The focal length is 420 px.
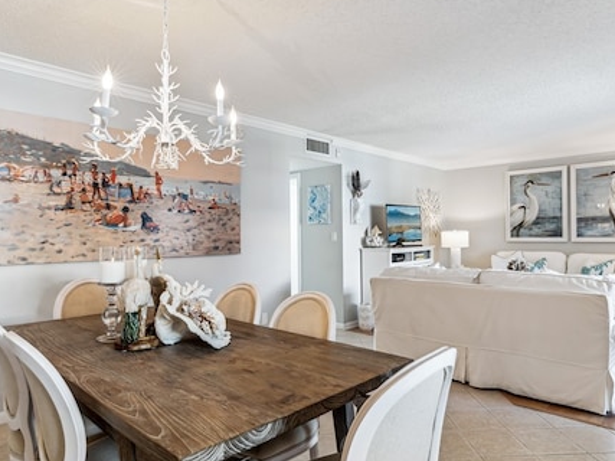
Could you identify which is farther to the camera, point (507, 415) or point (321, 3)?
point (507, 415)

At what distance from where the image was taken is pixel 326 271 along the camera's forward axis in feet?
17.7

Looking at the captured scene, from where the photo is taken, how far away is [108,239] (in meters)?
3.18

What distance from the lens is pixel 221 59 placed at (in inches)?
110

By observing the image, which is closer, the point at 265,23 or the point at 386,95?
the point at 265,23

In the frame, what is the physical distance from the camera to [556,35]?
7.96ft

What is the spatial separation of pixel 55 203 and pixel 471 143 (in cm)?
465

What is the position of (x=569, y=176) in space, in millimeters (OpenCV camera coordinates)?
(3781, -771, 5888)

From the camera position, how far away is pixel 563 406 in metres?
2.80

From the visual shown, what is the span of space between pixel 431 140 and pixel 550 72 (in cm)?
220

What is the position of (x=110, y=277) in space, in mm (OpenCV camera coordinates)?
(-830, 200, 1774)

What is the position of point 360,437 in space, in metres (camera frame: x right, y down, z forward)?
(0.11, 0.44, 0.86)

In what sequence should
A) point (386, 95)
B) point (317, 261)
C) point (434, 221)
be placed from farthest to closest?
point (434, 221) > point (317, 261) > point (386, 95)

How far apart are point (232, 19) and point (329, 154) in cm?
278

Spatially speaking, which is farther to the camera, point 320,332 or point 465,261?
point 465,261

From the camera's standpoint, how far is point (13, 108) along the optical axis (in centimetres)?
280

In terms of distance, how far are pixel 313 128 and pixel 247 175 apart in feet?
3.28

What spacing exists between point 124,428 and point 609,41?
10.4 feet

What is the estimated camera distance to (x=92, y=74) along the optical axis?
303 centimetres

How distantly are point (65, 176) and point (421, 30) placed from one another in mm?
2530

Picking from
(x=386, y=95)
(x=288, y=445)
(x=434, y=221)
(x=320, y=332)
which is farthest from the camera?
(x=434, y=221)

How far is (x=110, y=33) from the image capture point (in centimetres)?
244

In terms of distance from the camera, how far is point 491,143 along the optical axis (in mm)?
5329
